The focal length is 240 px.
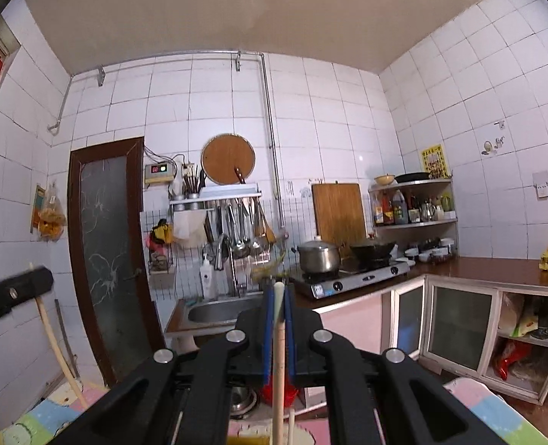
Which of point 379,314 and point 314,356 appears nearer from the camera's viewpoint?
point 314,356

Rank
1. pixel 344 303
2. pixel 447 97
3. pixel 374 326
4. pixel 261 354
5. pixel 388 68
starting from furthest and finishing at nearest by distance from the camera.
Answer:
pixel 388 68 → pixel 447 97 → pixel 374 326 → pixel 344 303 → pixel 261 354

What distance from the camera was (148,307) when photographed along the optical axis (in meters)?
1.343

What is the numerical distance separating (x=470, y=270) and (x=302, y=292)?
1.097 meters

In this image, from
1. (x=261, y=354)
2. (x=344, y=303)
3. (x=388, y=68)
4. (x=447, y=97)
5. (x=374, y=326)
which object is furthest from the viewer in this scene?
(x=388, y=68)

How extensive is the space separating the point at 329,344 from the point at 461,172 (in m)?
2.014

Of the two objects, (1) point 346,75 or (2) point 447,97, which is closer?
(2) point 447,97

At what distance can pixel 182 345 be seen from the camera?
35.96 inches

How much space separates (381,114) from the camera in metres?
2.006

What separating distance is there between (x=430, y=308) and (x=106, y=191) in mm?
2318

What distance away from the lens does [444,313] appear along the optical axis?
3.626ft

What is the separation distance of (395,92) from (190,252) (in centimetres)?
240.3

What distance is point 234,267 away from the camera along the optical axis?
1.455 m

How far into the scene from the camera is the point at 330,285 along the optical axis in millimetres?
1147

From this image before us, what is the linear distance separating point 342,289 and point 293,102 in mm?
1455

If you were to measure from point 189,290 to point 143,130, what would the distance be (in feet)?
3.838

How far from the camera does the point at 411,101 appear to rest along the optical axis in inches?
68.55

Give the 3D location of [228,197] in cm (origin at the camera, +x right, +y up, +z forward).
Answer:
(-28.5, 15.9, 146.5)

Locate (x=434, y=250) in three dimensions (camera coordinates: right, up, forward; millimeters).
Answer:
(1219, -208, 1474)

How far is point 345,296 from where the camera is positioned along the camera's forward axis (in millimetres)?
1124

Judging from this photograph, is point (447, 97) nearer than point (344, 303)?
No

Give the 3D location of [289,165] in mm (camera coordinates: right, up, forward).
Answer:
(109, 414, 1673)

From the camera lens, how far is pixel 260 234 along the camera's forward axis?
151.4 cm
